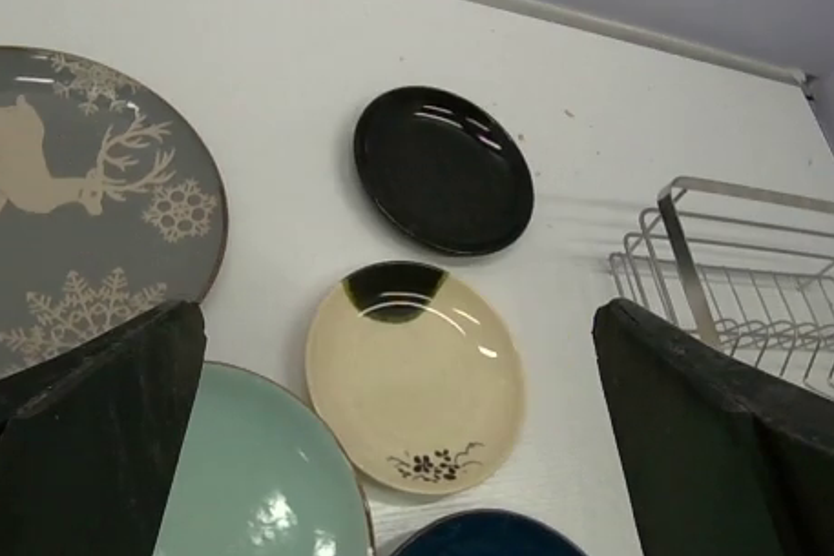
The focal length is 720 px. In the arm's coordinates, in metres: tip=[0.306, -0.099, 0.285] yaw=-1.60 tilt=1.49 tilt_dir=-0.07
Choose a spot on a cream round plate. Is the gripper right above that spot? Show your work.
Cream round plate: at (415, 372)
Where the gripper would land: (188, 544)
Error right in the image ≈ 0.123 m
Error up in the image ≈ 0.114 m
Image right, in the arm's axes = (cos(yaw), sin(yaw)) = (cos(-1.60), sin(-1.60)) = (-0.029, -1.000)
Image up, in the arm's axes = (-sin(yaw), cos(yaw)) = (1.000, -0.029)
Move = error right * image right + error up * image up = 0.123 * (-0.029, -1.000) + 0.114 * (1.000, -0.029) = (0.110, -0.126) m
Goal = tip + move = (0.306, -0.099) + (0.110, -0.126) = (0.416, -0.225) m
Length of the move = sqrt(0.110^2 + (-0.126)^2) = 0.167 m
Lined up (within 0.02 m)? 0.167 >= 0.02, so no
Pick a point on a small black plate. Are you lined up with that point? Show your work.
Small black plate: at (444, 172)
Where the gripper would land: (188, 544)
Error right in the image ≈ 0.143 m
Error up in the image ≈ 0.277 m
Image right, in the arm's axes = (cos(yaw), sin(yaw)) = (cos(-1.60), sin(-1.60)) = (-0.029, -1.000)
Image up, in the arm's axes = (-sin(yaw), cos(yaw)) = (1.000, -0.029)
Move = error right * image right + error up * image up = 0.143 * (-0.029, -1.000) + 0.277 * (1.000, -0.029) = (0.273, -0.151) m
Goal = tip + move = (0.306, -0.099) + (0.273, -0.151) = (0.579, -0.250) m
Length of the move = sqrt(0.273^2 + (-0.151)^2) = 0.312 m
Lined up (within 0.02 m)? 0.312 >= 0.02, so no
